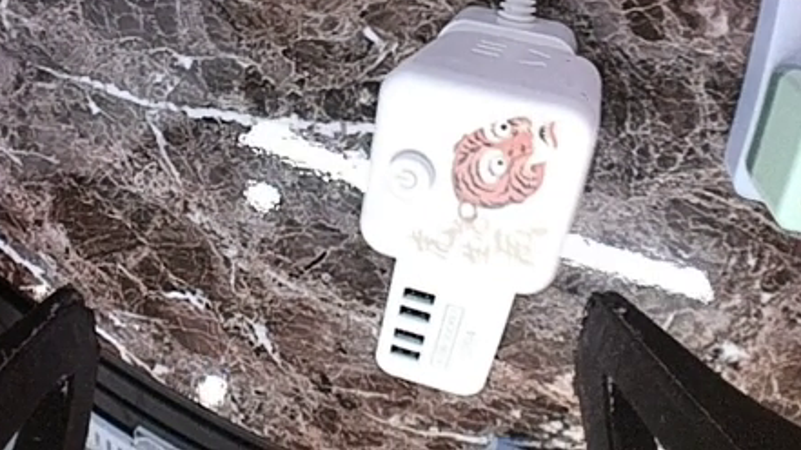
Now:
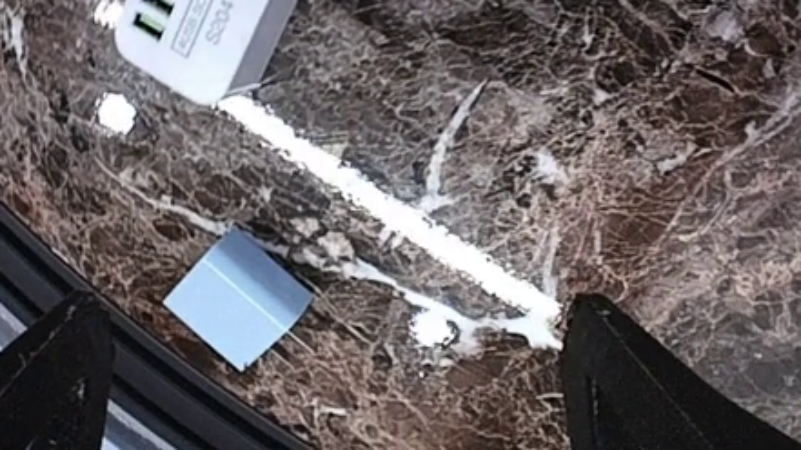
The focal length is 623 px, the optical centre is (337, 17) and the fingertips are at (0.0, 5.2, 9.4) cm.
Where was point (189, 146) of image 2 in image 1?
[446, 395]
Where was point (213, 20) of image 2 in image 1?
[462, 344]
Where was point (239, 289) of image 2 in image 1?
out of view
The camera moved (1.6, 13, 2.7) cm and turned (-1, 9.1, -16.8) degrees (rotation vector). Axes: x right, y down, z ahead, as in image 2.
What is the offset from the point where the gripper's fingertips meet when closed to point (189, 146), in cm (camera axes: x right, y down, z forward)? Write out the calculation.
Same point in image 1: (446, 395)
Lens distortion: too large to triangulate
Depth by eye ≈ 24.1 cm
Right of the camera ≈ -5.9 cm
Down from the camera ≈ 5.1 cm
Offset = (right, down, depth) - fingertips = (-5.9, 5.1, 24.1) - (0.0, 5.2, 9.4) = (-5.9, -0.1, 14.7) cm
Between the fingers? no
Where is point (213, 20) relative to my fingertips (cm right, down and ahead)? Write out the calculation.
Same point in image 1: (462, 344)
Lens distortion: too large to triangulate
Depth by eye ≈ 20.2 cm
Right of the camera = (x - centre x) · depth / focal length = (213 - 337) · 20.2 / 623 = -4.0 cm
Down from the camera = (y - centre y) · depth / focal length = (20 - 17) · 20.2 / 623 = 0.1 cm
Offset = (right, down, depth) - fingertips = (-4.0, 0.1, 20.2) - (0.0, 5.2, 9.4) = (-4.0, -5.1, 10.8) cm
Between the fingers? no
